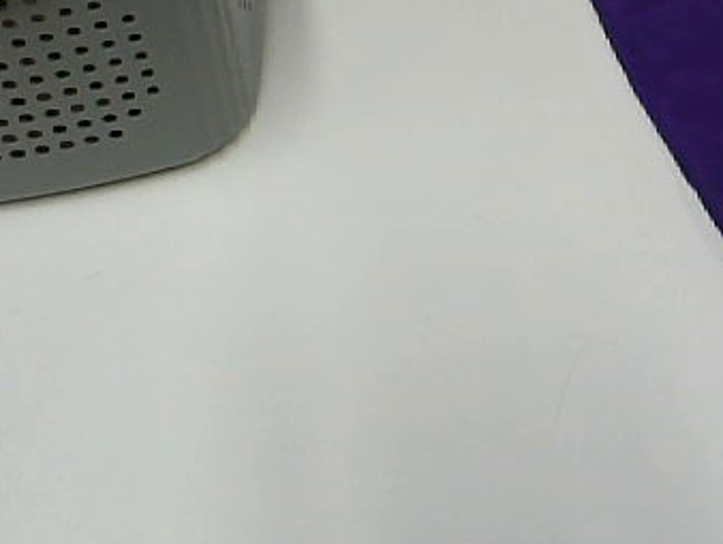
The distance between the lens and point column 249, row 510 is 37.7 centimetres.
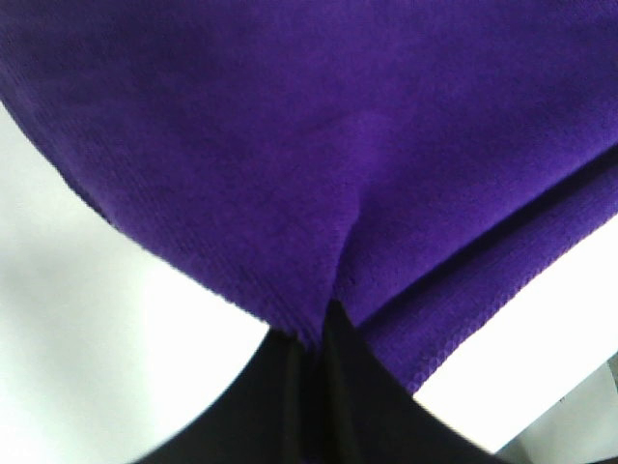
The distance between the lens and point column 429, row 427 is 6.8 centimetres.
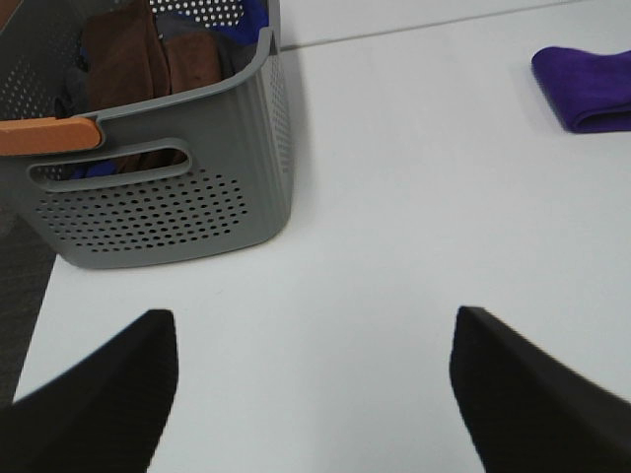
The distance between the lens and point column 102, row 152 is 35.6 centimetres.
